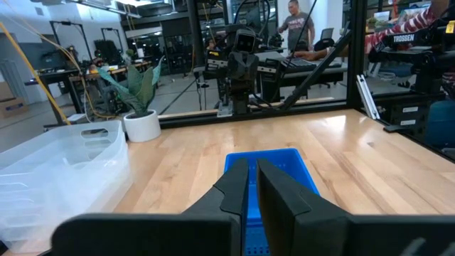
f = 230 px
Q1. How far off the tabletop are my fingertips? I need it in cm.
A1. 18.7 centimetres

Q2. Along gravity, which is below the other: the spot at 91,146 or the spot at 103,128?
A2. the spot at 91,146

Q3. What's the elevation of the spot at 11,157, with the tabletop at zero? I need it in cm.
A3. 11.9 centimetres

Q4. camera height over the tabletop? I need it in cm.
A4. 24.6 centimetres

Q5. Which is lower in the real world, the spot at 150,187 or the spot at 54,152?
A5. the spot at 150,187

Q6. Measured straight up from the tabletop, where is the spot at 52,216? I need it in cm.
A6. 6.5 centimetres

